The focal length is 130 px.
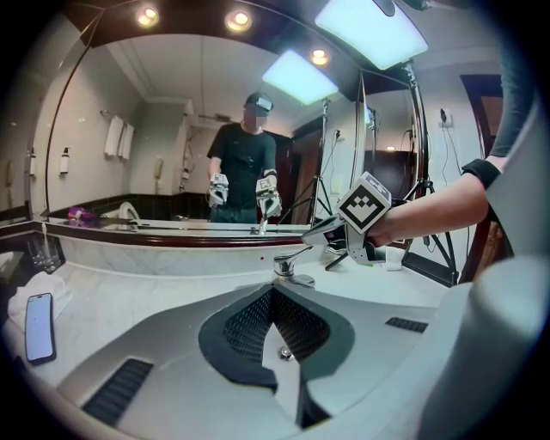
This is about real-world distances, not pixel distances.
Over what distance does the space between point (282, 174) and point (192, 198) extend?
4.890 feet

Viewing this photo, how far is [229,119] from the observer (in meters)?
1.581

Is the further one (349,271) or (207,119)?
(207,119)

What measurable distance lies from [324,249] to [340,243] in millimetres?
319

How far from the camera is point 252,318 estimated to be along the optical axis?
0.073 metres

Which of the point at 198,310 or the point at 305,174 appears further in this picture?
the point at 305,174

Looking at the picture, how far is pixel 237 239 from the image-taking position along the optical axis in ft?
1.213

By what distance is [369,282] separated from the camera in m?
0.403

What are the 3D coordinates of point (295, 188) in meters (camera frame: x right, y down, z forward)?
(0.421, -0.532, 2.246)

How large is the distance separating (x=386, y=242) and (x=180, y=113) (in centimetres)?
211.3

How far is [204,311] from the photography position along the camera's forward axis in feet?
0.198

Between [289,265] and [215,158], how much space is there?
2.959ft

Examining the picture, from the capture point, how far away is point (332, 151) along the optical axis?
0.988 metres

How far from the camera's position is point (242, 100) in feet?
4.579

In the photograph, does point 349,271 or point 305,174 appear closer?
point 349,271

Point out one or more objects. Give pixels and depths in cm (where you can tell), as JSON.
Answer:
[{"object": "faucet", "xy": [290, 266], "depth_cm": 32.7}, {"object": "drain", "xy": [284, 352]}]

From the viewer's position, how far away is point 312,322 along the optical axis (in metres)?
0.060

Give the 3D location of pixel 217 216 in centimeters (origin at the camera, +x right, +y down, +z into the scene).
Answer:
(-42.5, -1.8, 98.0)
